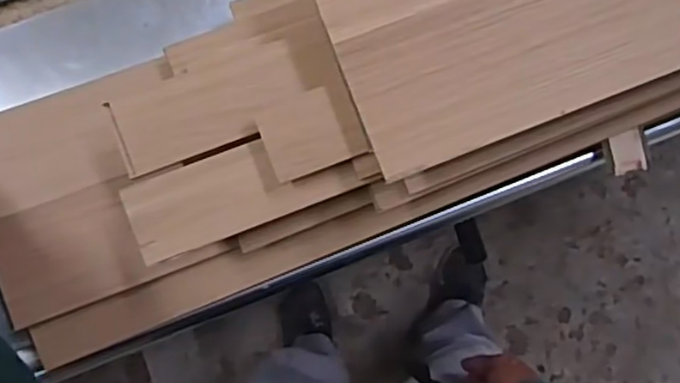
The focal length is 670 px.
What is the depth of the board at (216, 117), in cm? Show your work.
Opposite edges: (121, 144), (294, 68)
True span ~ 12.9 cm
Span in the image = sqrt((294 - 121)**2 + (144 - 68)**2) = 189 px
Distance from the camera = focal length * true span / span in the image = 670 * 12.9 / 189 = 45.7 cm
